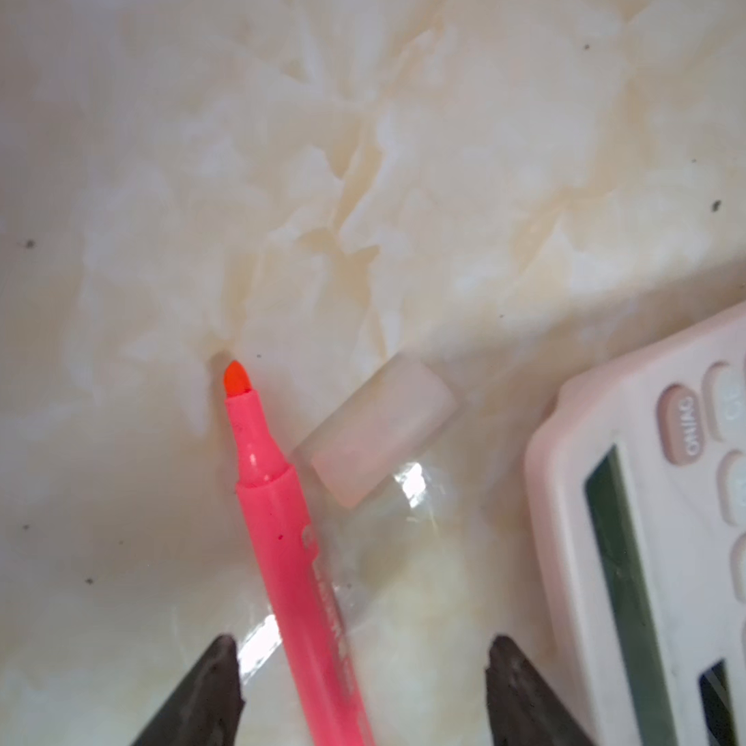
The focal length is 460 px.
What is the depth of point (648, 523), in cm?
10.2
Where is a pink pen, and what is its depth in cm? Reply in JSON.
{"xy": [269, 491], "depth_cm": 10.7}
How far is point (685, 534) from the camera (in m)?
0.107
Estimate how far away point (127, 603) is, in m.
0.117
